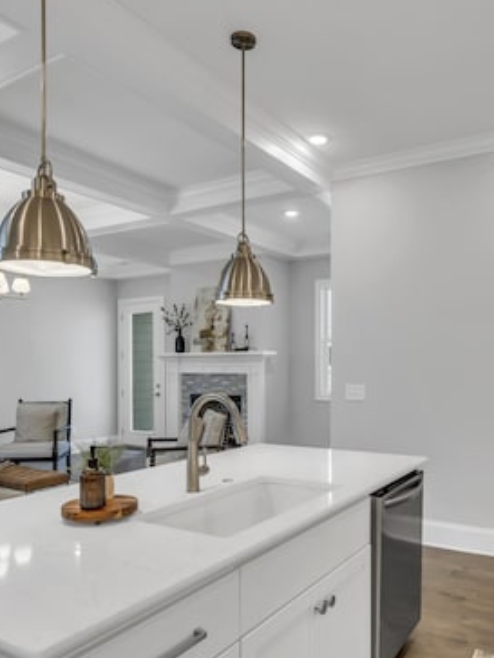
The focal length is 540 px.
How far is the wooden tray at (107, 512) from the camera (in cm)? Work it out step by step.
Edge pixels: (60, 514), (138, 505)
Actual span ≈ 22.6 cm
Span in the image = √((138 - 60)² + (514 - 505)²) = 79 px
Depth = focal length × actual span / span in the image = 540 × 22.6 / 79 = 154.5 cm
